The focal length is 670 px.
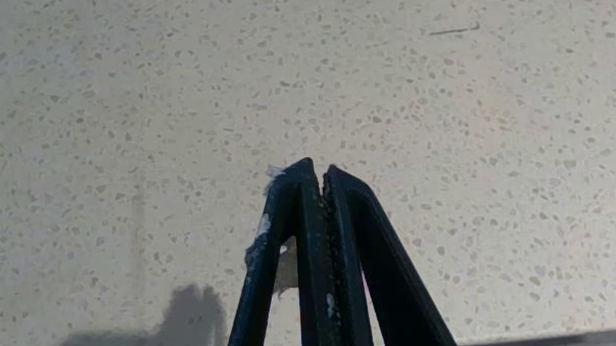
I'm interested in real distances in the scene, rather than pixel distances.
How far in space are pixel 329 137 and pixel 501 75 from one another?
9.2cm

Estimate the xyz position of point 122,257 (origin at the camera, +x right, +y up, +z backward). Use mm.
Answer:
(-85, -38, -289)

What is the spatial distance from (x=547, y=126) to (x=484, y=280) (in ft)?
0.277

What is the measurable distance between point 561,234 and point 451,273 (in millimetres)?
54

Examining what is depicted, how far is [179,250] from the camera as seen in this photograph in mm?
291

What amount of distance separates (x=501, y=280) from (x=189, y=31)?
193 mm

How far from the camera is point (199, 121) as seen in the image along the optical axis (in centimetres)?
31.6

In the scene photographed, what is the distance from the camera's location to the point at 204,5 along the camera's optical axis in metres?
0.343

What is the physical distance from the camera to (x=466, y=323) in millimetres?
281

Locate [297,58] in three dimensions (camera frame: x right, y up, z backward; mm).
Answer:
(-6, 57, -332)

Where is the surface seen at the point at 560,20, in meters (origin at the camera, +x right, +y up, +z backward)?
(0.127, 0.077, -0.347)

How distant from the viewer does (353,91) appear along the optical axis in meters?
0.325

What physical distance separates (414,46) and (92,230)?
182mm

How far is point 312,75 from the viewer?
12.92 inches

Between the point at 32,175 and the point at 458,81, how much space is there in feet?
0.692

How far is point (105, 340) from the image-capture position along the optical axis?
0.900 feet

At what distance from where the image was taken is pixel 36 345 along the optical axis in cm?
27.3

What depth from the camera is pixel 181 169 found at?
1.004 ft
